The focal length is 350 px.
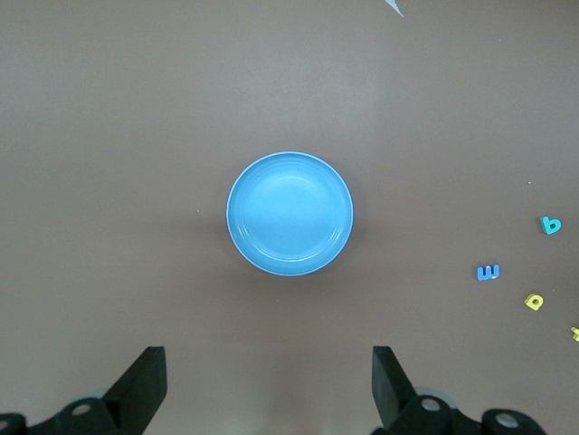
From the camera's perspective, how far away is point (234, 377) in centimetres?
63.0

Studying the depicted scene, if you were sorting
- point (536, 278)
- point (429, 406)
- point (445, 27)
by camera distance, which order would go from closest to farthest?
point (429, 406), point (445, 27), point (536, 278)

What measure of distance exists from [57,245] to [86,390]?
273 millimetres

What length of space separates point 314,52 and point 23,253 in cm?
58.2

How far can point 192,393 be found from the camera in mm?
637

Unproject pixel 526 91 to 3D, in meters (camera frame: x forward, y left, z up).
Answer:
(0.537, -0.361, 0.200)

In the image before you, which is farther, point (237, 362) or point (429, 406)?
point (237, 362)

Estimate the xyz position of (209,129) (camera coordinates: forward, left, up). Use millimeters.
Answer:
(549, 130, 145)

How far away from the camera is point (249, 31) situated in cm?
52.2

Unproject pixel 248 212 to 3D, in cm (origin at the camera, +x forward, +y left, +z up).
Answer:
(56.6, 7.1, 1.4)

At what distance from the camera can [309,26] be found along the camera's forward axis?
0.521 m

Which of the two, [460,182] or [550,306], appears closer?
[460,182]

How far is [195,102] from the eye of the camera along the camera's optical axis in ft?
1.777

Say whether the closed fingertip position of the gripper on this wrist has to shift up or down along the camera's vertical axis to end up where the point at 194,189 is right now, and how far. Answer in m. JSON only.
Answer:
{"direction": "up", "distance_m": 0.113}

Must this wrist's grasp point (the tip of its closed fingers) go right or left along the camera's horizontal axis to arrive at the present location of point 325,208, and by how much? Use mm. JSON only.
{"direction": "right", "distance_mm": 63}

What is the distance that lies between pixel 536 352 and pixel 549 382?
0.069 metres

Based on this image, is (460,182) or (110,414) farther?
(460,182)

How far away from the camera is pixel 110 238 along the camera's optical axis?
0.583 meters

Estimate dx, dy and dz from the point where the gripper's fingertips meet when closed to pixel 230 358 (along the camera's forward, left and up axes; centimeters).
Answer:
(45.8, 10.0, -18.1)

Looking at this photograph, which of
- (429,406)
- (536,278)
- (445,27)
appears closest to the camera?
(429,406)

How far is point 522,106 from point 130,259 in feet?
2.225

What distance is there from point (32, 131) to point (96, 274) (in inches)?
9.77

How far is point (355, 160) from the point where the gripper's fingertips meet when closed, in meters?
0.439

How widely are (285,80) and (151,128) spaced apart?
222 mm

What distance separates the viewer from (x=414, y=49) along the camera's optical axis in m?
0.526

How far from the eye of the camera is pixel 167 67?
532 mm

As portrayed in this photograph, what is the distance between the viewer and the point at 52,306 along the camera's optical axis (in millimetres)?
605
